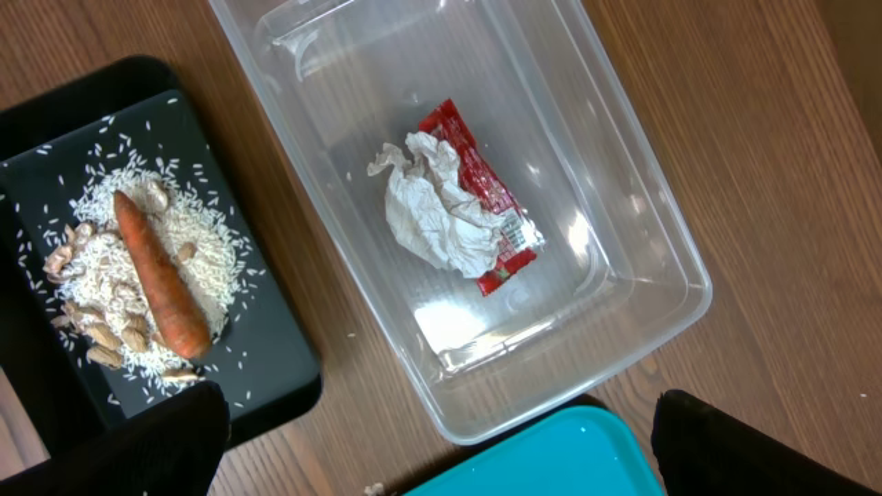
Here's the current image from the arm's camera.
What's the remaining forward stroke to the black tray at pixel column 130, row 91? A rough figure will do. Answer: Looks like 27 centimeters.
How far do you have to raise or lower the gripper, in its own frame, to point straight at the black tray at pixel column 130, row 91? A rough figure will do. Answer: It's 3 centimeters up in the gripper's frame.
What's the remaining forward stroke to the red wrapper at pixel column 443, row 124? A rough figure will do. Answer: Looks like 24 centimeters.
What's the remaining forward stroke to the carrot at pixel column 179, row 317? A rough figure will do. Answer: Looks like 19 centimeters.
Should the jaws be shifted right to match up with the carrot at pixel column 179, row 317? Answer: No
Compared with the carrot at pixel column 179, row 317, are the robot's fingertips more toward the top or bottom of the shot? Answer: The robot's fingertips are closer to the bottom edge than the carrot at pixel column 179, row 317.
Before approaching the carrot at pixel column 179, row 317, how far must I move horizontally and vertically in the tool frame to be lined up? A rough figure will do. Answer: Go 19 centimeters left and 11 centimeters down.
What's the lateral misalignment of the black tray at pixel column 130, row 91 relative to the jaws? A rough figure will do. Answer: Approximately 23 centimeters left.
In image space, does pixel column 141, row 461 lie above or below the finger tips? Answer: Pixel column 141, row 461 appears below the finger tips in the picture.
